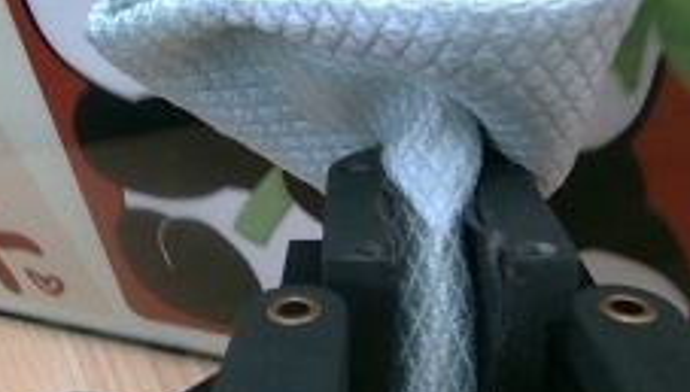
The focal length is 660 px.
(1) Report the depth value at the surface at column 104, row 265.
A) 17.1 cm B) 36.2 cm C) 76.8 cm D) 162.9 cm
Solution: A
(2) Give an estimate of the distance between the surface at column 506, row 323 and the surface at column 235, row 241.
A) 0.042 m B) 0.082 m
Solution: B
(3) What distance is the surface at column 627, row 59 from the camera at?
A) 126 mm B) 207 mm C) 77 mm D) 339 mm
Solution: C
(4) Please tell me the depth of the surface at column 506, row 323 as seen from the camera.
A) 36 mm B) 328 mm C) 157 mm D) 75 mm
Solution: D
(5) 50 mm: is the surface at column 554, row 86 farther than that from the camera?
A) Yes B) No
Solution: A
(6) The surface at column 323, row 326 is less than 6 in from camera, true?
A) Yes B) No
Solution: A
